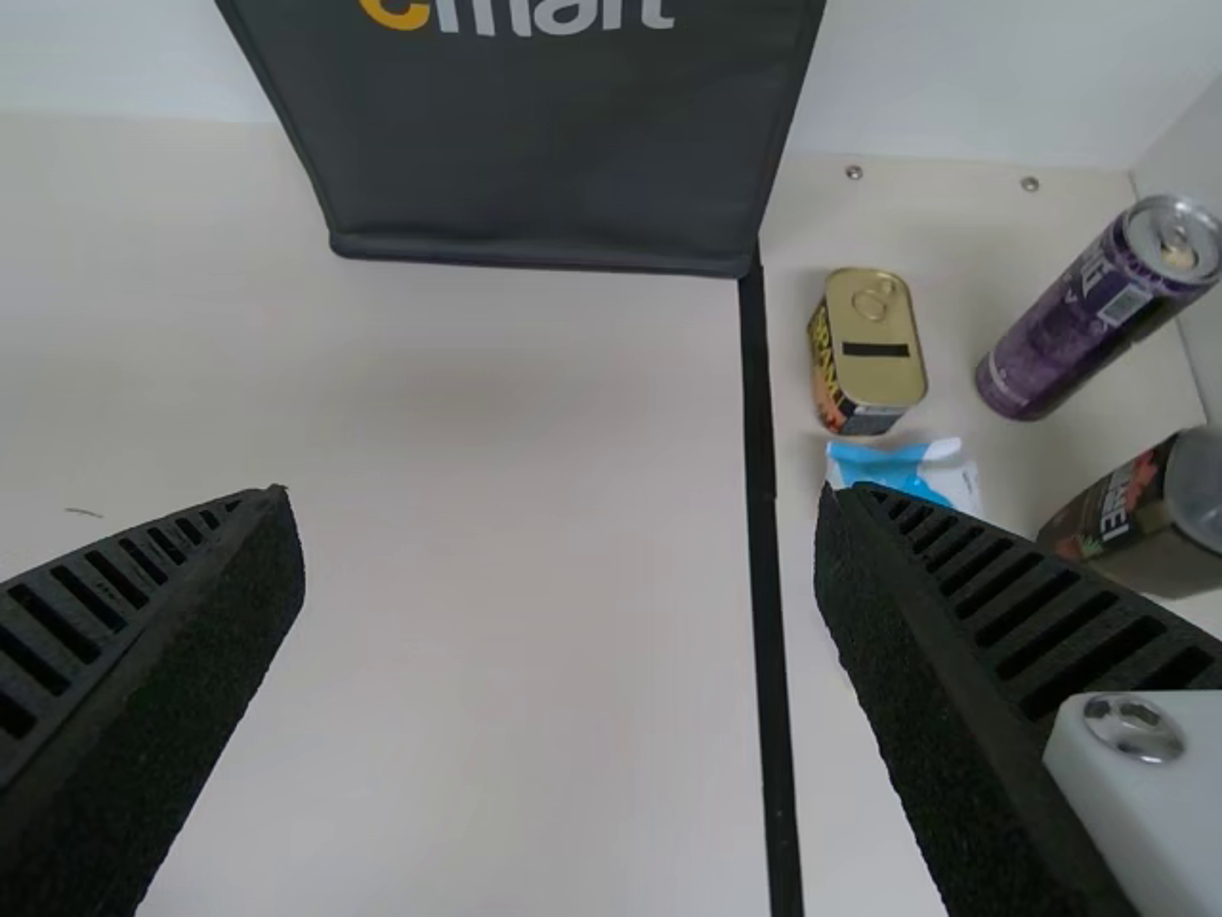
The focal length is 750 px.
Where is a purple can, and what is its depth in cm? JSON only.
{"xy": [1156, 258], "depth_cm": 36.9}
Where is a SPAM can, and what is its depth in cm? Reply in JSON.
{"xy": [867, 358], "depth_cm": 46.1}
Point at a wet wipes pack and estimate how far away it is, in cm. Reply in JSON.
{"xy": [936, 472], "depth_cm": 45.0}
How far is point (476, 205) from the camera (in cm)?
48.6
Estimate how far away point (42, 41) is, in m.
0.51
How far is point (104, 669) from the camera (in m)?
0.07
